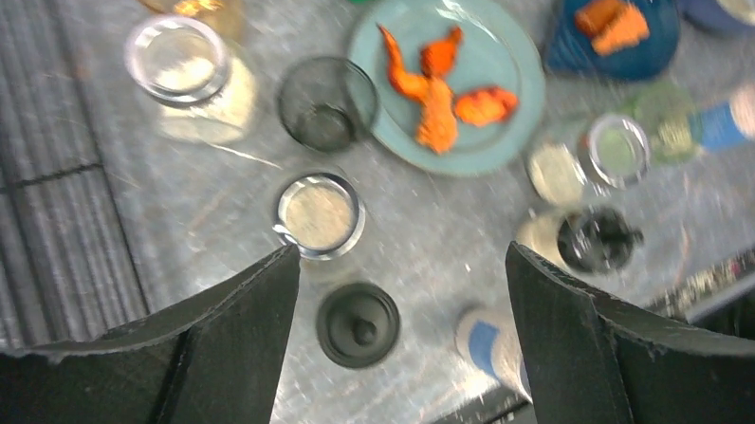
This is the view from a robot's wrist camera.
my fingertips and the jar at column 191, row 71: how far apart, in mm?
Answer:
252 mm
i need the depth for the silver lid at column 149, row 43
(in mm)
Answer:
297 mm
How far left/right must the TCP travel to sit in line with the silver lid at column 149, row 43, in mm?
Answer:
187 mm to the left
